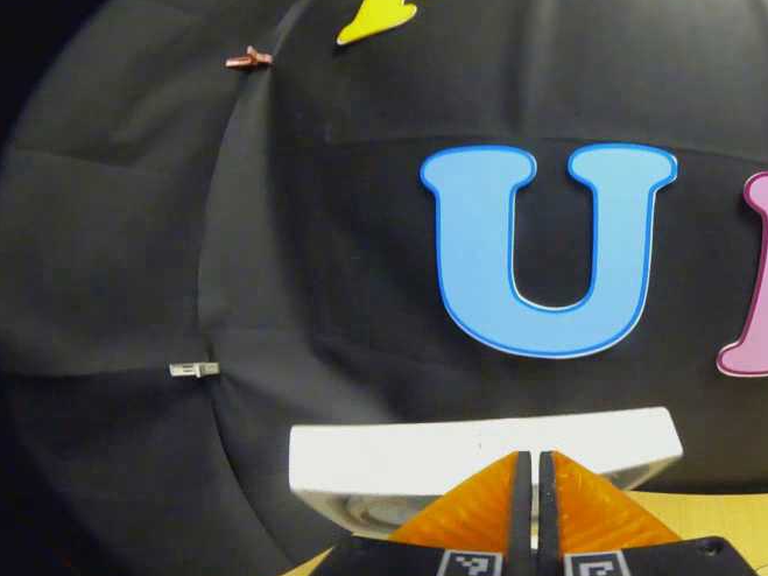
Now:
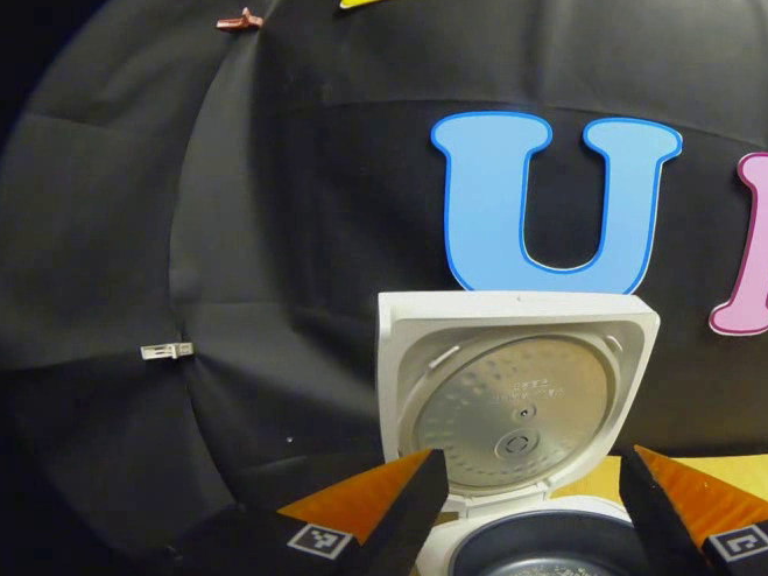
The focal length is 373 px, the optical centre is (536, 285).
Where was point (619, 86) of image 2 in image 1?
[606, 108]
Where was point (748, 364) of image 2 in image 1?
[765, 404]
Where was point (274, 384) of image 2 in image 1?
[295, 404]
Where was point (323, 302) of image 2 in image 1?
[340, 331]
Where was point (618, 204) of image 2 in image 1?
[608, 239]
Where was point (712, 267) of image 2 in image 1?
[721, 303]
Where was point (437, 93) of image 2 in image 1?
[425, 129]
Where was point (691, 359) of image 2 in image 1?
[701, 401]
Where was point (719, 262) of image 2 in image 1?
[728, 298]
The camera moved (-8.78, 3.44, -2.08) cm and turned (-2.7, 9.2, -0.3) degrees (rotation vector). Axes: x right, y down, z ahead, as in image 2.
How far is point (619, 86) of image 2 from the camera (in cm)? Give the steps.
In image 1: (606, 108)
Lens distortion: too large to triangulate
Depth ~ 42.3 cm
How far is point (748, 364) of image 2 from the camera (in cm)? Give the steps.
In image 1: (765, 404)
Lens distortion: too large to triangulate
Depth ~ 52.9 cm
